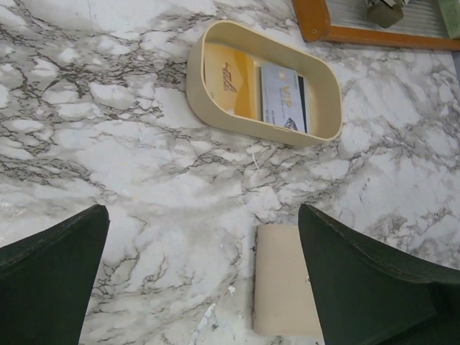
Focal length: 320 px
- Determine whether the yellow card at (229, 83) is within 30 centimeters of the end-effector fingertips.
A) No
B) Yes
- B) Yes
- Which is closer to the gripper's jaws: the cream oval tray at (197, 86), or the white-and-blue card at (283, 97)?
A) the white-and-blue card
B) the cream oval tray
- B) the cream oval tray
